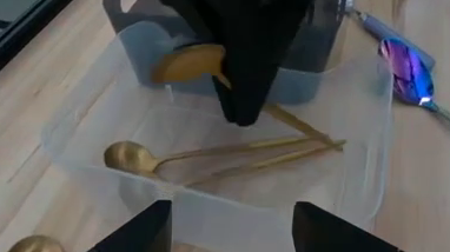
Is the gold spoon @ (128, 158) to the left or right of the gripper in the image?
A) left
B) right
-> A
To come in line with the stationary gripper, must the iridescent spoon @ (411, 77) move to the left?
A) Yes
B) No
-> A
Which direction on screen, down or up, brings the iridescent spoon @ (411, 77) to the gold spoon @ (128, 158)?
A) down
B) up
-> A
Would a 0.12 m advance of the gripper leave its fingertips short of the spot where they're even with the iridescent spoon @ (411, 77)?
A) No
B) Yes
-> B
